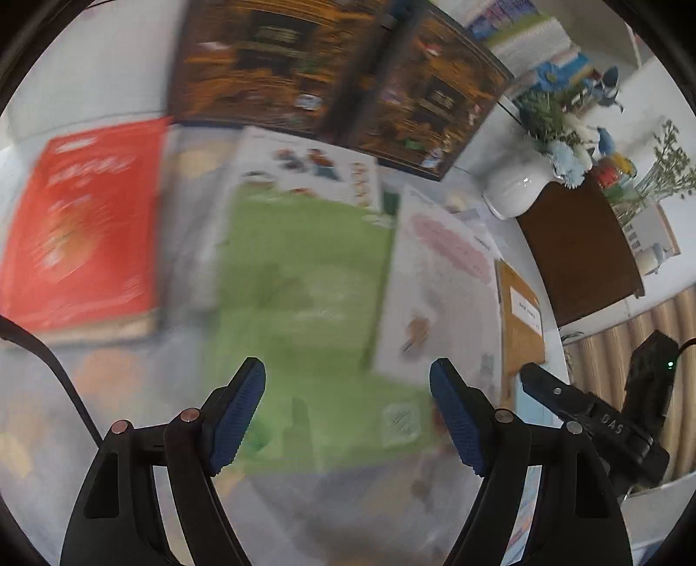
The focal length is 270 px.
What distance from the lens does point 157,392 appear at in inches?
5.09

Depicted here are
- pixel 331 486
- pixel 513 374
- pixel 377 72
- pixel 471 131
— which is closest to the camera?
pixel 331 486

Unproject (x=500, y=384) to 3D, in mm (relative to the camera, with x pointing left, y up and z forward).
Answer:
(-167, -101, 240)

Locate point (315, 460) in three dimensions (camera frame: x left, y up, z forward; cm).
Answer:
(1.9, -11.2, 14.9)

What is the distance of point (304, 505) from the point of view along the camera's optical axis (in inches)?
5.60

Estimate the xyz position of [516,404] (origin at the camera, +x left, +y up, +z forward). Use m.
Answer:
(-0.197, -0.131, 0.241)

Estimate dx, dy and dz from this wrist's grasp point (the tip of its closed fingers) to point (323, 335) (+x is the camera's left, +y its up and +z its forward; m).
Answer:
(0.015, 0.004, 0.052)

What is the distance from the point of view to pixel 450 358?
0.219 m

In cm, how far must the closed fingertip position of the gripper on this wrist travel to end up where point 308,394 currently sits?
5.3

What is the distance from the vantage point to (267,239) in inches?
7.70

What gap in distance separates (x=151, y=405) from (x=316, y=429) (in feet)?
0.358

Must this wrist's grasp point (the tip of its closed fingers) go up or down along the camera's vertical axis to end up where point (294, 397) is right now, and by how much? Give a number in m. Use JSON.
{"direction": "down", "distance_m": 0.034}

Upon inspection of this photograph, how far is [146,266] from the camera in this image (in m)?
0.141

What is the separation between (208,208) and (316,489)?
229mm

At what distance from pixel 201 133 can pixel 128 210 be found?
137 millimetres

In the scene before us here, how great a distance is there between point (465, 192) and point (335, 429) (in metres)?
0.442

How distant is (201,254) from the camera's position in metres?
0.175

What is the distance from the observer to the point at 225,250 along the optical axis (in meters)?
0.181

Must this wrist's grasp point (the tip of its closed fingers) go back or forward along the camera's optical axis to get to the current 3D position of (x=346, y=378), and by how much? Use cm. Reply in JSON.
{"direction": "forward", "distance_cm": 4.7}

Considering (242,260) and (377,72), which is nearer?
(242,260)

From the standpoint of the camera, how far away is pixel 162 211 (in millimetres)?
172

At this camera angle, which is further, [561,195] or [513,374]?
[561,195]

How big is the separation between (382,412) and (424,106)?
0.336 m

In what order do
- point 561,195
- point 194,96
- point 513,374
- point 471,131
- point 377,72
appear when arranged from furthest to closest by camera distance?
point 561,195, point 471,131, point 513,374, point 377,72, point 194,96

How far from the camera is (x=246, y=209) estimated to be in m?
0.199

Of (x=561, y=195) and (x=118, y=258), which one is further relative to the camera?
(x=561, y=195)

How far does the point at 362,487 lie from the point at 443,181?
0.431m
